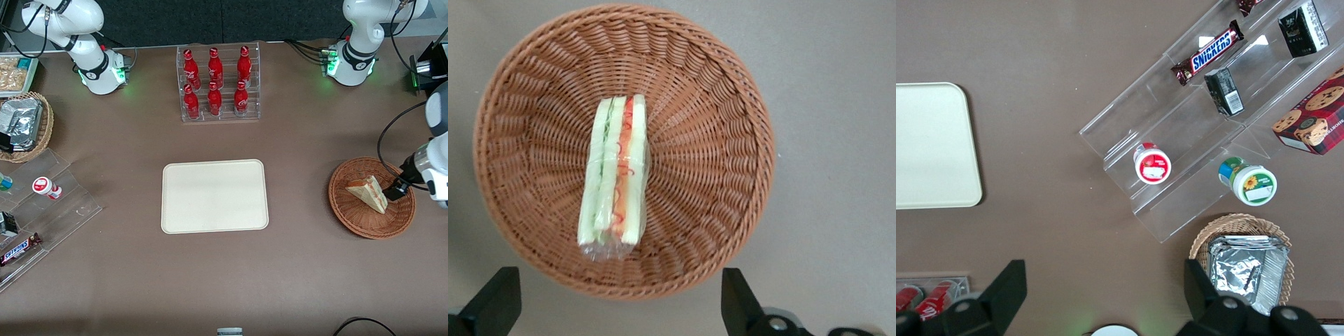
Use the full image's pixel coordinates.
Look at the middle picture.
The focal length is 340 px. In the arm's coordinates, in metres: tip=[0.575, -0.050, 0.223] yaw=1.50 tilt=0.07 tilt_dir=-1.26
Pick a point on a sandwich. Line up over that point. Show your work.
Sandwich: at (617, 179)
Where the gripper would land: (644, 192)
Gap right in the image ≈ -0.023 m
Gap up in the image ≈ 0.013 m
Image right, in the arm's axes = (cos(yaw), sin(yaw)) = (cos(1.50), sin(1.50)) = (0.071, 0.997)
Image up, in the arm's axes = (-sin(yaw), cos(yaw)) = (-0.997, 0.071)
Move = gap right × image right + gap up × image up = -0.023 × (0.071, 0.997) + 0.013 × (-0.997, 0.071) = (-0.015, -0.022) m
Target = tip + move = (0.575, -0.050) + (-0.015, -0.022) = (0.560, -0.072) m
Distance to move = √((-0.015)² + (-0.022)²) = 0.027 m
Already lined up (within 0.02 m)? 0.027 ≥ 0.02, so no
